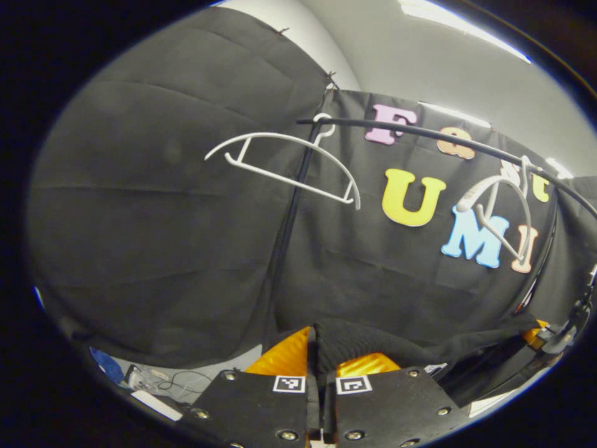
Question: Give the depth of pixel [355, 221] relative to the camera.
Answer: 1001 millimeters

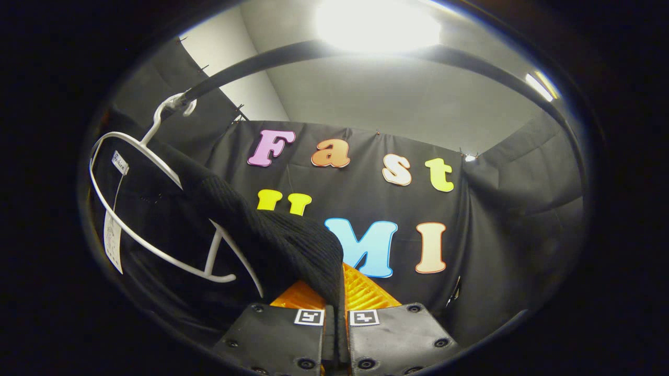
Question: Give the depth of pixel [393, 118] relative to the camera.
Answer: 2153 millimeters

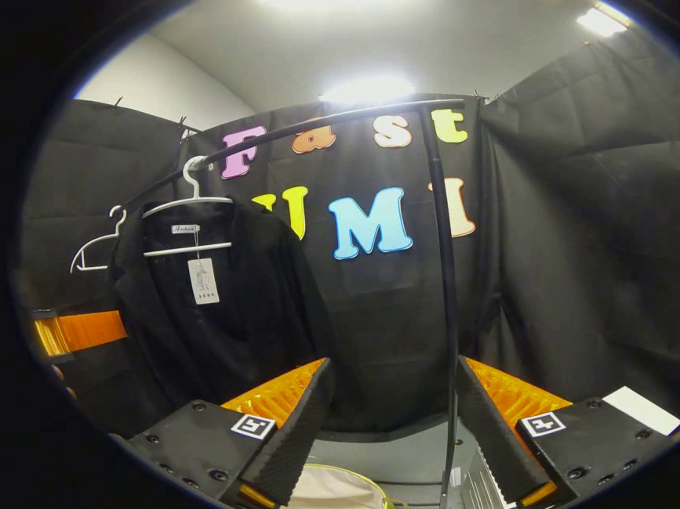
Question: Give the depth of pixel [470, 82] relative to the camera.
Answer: 1827 millimeters

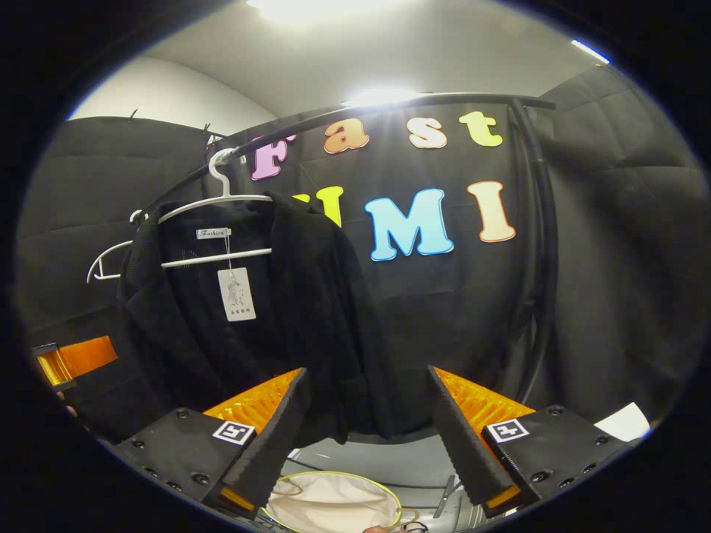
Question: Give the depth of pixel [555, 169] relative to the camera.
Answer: 594 millimeters

